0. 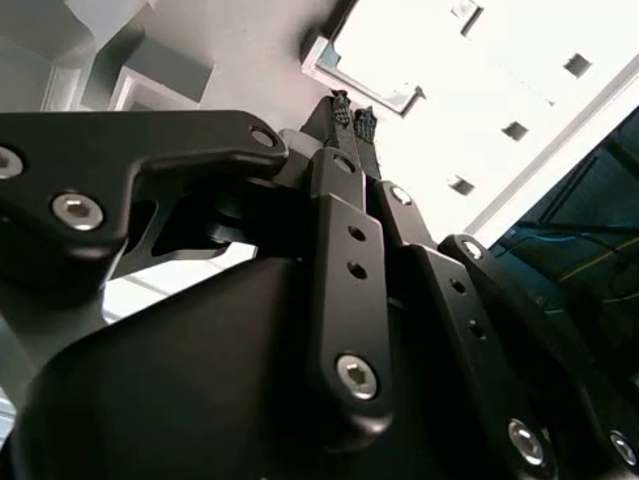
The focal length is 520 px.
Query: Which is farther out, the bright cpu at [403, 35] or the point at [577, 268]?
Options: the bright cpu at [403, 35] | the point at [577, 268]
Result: the point at [577, 268]
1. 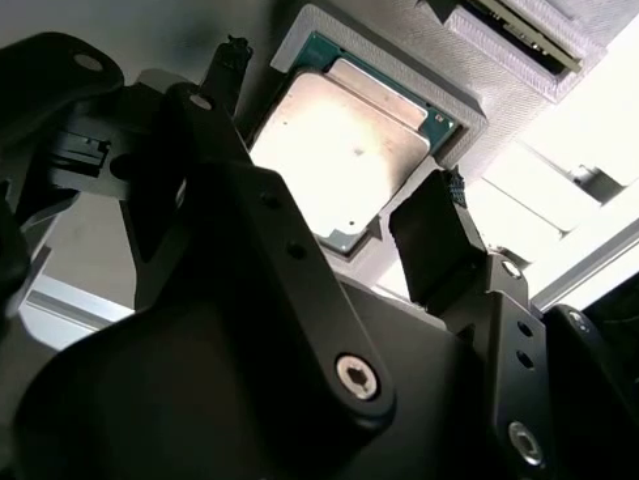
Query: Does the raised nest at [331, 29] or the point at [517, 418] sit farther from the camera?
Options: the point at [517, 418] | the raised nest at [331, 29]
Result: the raised nest at [331, 29]
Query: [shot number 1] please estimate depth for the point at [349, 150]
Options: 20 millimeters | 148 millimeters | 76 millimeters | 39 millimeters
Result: 148 millimeters
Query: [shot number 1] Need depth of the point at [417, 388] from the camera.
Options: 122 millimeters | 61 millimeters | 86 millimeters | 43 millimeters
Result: 86 millimeters
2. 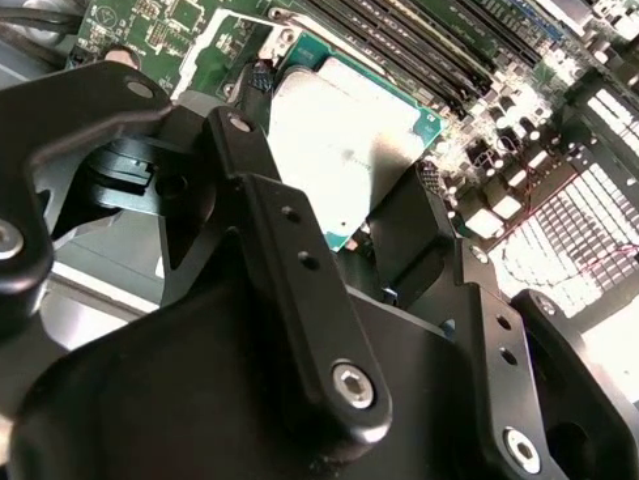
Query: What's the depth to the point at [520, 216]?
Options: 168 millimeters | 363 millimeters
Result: 363 millimeters
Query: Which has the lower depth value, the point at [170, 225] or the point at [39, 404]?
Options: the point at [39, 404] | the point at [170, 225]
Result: the point at [39, 404]
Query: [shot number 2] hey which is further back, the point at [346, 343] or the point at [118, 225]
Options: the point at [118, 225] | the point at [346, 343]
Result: the point at [118, 225]
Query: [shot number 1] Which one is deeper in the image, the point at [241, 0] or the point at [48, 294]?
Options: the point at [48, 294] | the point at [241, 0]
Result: the point at [48, 294]
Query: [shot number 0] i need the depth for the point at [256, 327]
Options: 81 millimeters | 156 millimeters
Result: 81 millimeters
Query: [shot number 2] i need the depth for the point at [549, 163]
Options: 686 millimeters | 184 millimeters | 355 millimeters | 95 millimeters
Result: 355 millimeters
